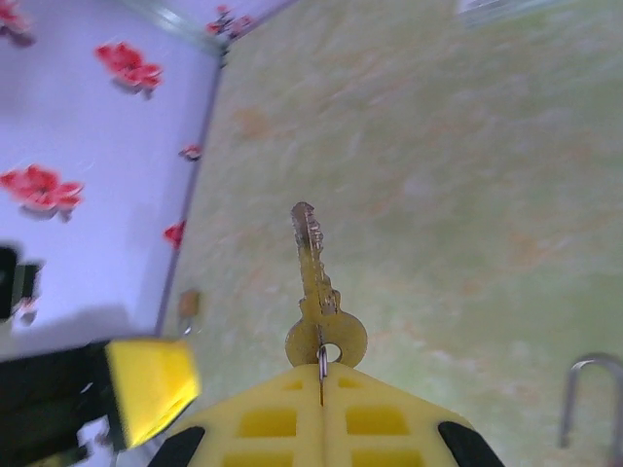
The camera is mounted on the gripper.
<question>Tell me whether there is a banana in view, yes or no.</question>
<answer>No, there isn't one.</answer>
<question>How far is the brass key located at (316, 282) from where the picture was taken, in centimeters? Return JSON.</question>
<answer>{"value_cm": 10.4}</answer>
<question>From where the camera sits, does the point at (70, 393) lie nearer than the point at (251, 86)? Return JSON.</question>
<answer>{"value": true}</answer>
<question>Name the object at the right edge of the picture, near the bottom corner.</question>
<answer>A curved grey metal hook or shackle</answer>
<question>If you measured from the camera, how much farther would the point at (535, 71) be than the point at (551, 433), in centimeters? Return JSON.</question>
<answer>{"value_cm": 5.4}</answer>
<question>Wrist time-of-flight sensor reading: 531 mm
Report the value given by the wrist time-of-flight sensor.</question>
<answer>The wrist time-of-flight sensor reads 531 mm.</answer>
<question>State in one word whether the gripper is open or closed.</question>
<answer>Closed</answer>
